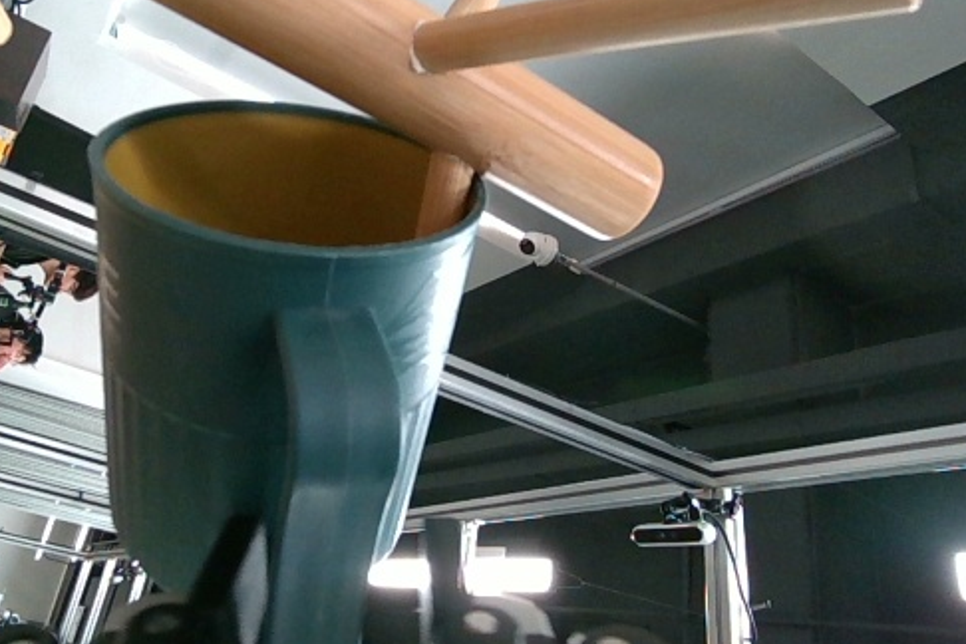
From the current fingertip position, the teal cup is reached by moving 0.7 cm left, 6.0 cm up and 4.0 cm back.
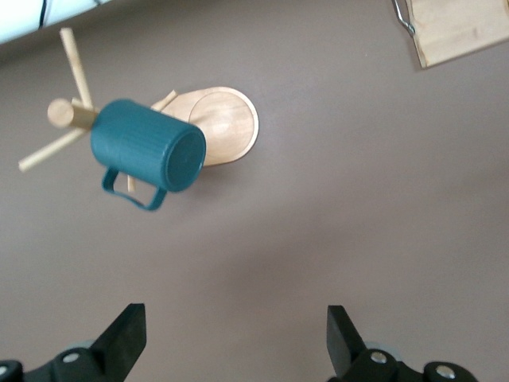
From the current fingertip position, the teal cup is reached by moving 11.1 cm left, 10.3 cm up and 15.6 cm forward.
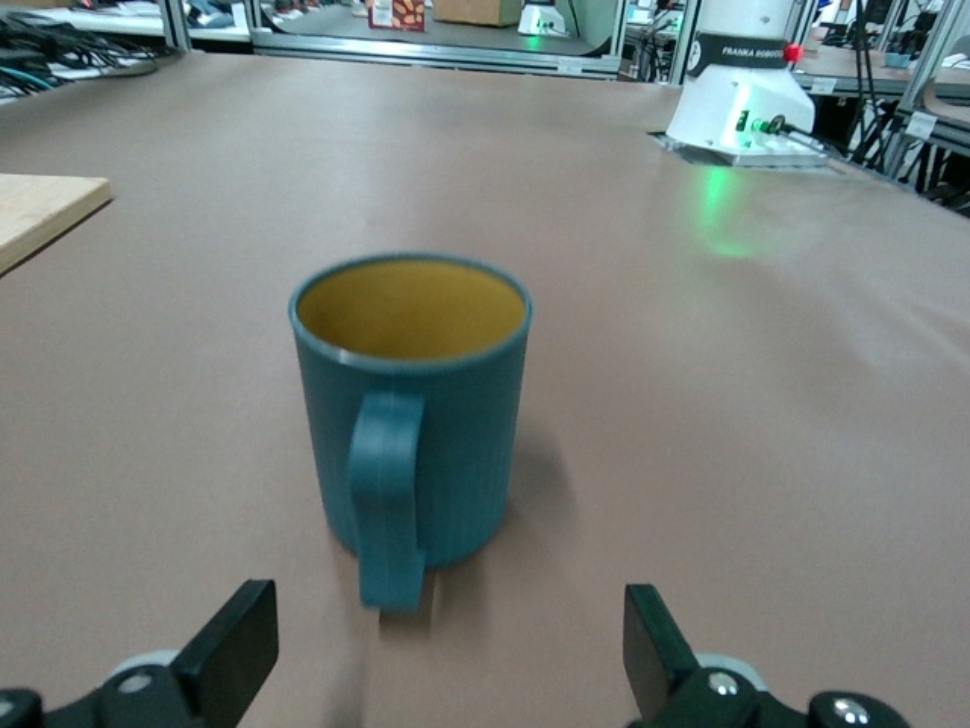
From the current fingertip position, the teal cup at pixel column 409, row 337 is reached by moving 2.3 cm left, 6.9 cm up and 8.7 cm forward.
